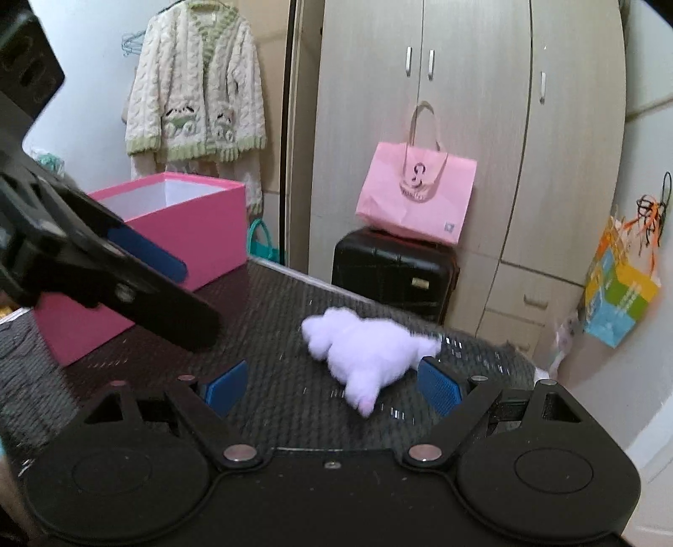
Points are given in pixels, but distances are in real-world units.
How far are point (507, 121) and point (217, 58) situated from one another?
1022 mm

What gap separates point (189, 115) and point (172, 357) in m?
0.973

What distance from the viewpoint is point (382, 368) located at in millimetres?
220

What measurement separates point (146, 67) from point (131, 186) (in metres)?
0.715

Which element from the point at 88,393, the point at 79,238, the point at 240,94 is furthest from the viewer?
the point at 240,94

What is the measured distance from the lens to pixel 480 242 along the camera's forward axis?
935mm

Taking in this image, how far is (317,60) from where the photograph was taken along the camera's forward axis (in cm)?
109.2

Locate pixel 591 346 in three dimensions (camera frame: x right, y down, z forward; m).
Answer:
(0.768, 0.162, 0.681)

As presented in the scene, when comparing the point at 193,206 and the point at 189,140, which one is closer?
the point at 193,206

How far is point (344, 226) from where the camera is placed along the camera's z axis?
1.120m

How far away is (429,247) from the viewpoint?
0.884 m

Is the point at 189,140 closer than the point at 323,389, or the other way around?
the point at 323,389

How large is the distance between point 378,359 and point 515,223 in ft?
2.892

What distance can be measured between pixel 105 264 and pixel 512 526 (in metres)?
0.108

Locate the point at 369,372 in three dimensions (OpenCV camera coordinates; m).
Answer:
(0.027, 0.056, 0.215)

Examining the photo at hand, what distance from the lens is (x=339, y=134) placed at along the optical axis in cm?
97.8

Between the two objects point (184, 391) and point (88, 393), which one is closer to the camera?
point (184, 391)

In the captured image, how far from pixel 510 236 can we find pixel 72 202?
1054 mm

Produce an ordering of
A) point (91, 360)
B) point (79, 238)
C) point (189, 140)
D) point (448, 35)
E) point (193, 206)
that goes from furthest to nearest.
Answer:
point (189, 140) → point (448, 35) → point (193, 206) → point (91, 360) → point (79, 238)

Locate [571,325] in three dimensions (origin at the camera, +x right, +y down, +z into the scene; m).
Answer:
(0.812, 0.112, 0.830)

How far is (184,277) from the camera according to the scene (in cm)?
19.1

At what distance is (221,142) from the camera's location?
1033 millimetres

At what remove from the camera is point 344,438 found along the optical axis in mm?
203
